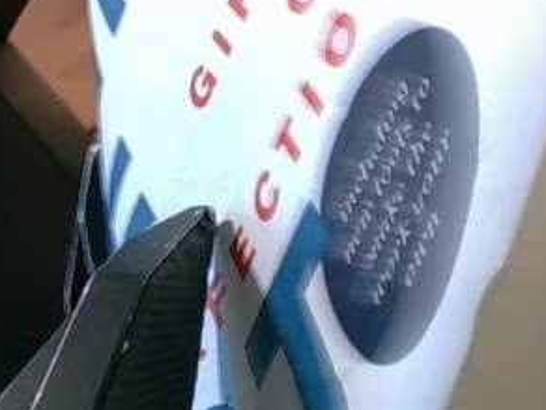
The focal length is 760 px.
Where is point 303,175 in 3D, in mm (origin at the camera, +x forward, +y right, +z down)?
(99, 4, -4)

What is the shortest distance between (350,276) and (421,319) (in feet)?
0.038

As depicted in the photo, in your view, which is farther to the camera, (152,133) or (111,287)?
(152,133)

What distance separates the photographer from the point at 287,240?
10.1 cm

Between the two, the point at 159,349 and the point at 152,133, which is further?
the point at 152,133

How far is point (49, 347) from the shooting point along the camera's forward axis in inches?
3.22

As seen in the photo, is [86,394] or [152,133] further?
[152,133]

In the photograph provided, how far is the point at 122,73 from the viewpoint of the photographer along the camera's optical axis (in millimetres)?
144

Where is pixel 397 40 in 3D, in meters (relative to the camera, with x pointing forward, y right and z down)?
(0.086, 0.014, -0.019)

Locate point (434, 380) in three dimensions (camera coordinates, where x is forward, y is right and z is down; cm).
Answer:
(8.2, 1.8, 1.9)

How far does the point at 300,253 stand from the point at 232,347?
0.021 meters

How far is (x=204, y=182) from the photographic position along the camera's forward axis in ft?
0.391

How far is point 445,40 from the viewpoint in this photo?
7.9 centimetres

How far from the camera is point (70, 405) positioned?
2.90 inches

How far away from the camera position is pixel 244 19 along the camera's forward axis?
0.110 m

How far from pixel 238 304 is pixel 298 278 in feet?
0.048

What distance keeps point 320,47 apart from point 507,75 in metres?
0.030

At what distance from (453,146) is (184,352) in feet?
0.129

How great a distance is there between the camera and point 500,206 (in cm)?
7.7

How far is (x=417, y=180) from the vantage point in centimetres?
8.4
